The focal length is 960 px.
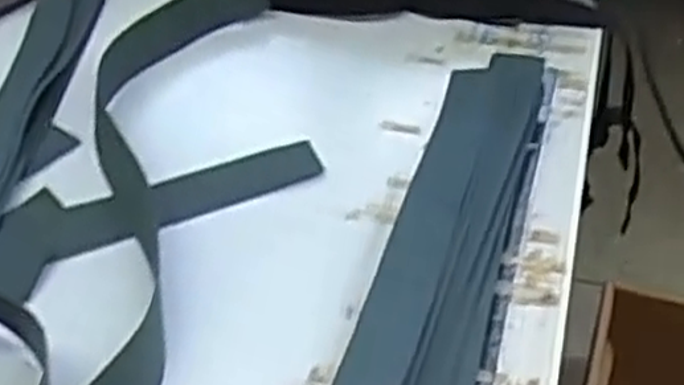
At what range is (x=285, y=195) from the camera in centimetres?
63.9

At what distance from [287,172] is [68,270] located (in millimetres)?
149

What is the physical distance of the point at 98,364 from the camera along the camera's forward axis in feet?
1.797

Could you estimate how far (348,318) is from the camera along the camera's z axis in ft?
1.871

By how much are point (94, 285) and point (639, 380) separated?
81.7cm

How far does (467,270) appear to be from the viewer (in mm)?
561

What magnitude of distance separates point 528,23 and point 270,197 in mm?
264

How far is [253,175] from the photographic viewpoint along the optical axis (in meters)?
0.661

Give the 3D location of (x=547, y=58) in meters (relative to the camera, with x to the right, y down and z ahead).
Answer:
(0.158, -0.102, 0.722)

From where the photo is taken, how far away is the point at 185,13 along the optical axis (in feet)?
2.521

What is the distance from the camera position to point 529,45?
738mm

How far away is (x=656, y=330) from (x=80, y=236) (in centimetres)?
75.3

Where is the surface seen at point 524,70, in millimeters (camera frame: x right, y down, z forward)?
(136, -90, 701)

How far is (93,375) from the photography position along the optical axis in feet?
1.786

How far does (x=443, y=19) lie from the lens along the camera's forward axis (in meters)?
0.758

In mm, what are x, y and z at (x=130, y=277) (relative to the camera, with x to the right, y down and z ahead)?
(-125, 49, 600)
